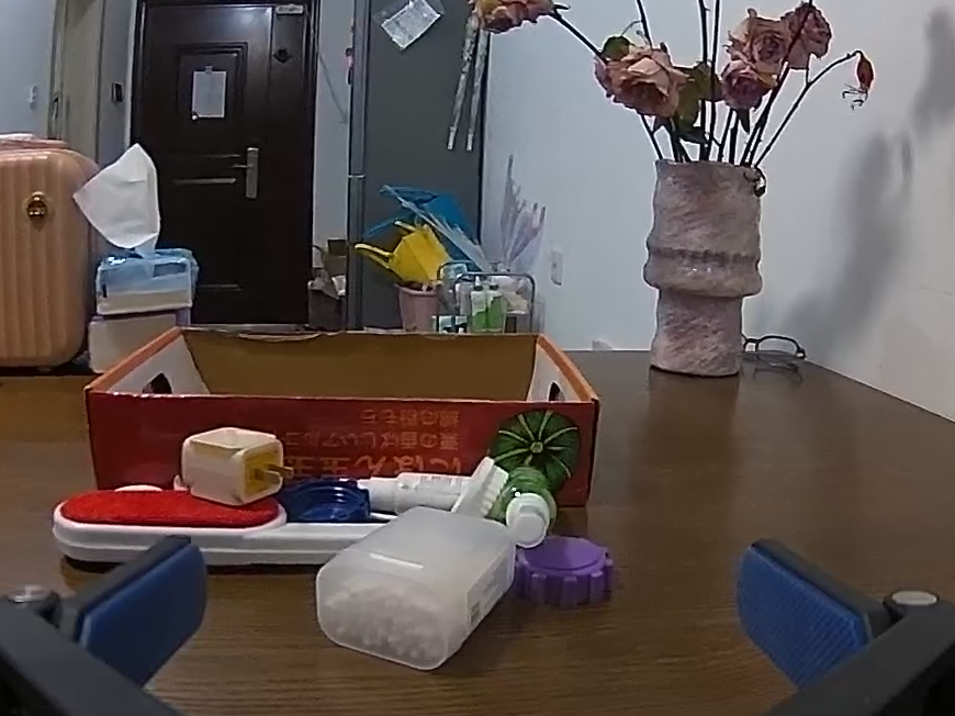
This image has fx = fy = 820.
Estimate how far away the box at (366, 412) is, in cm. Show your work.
True span ≈ 31.8 cm
Endpoints: (85, 401), (596, 422)
Apparent span = sqrt((596 - 85)^2 + (422 - 401)^2) = 511 px
Depth = focal length * true span / apparent span = 820 * 31.8 / 511 = 51.0 cm
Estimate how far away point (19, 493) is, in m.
0.474
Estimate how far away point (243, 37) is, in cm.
464.3
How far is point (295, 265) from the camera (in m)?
4.955
